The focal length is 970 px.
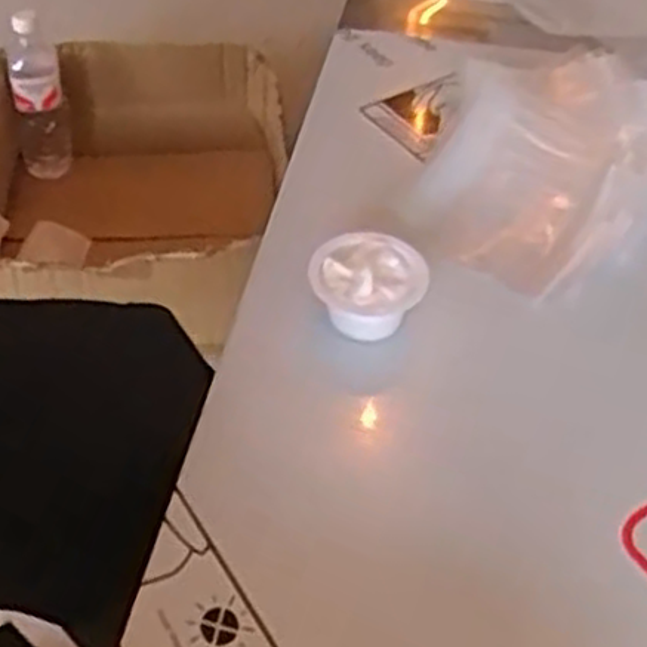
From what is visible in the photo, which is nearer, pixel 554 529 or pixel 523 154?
pixel 554 529

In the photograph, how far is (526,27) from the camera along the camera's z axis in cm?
66.0

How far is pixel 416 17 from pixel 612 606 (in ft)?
1.413

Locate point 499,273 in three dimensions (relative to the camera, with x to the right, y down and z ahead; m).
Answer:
(0.087, -0.027, 0.500)

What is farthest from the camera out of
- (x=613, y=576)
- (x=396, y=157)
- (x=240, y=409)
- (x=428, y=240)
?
(x=396, y=157)

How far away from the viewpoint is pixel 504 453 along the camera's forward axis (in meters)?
0.440

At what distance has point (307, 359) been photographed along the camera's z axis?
46.8 cm

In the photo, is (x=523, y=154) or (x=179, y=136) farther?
(x=179, y=136)

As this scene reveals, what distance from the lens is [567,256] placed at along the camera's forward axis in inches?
19.92

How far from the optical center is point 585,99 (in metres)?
0.555

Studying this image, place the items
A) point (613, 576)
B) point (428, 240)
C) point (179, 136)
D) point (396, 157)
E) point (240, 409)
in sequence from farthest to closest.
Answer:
point (179, 136) > point (396, 157) > point (428, 240) > point (240, 409) > point (613, 576)

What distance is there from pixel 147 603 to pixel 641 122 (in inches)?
14.41

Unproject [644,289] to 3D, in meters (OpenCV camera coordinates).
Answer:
(0.156, -0.019, 0.500)

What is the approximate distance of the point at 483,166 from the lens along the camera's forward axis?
541mm

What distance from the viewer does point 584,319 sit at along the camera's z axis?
490mm

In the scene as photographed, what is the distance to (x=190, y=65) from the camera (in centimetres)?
118.2

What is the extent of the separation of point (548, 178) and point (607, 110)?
0.060 metres

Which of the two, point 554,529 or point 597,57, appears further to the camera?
point 597,57

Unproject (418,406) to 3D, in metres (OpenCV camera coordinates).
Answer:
(0.041, 0.035, 0.453)

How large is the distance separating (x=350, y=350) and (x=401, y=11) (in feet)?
1.064

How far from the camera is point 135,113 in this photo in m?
1.217

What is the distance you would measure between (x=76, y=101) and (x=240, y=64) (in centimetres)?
22.6

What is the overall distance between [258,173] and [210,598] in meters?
0.937
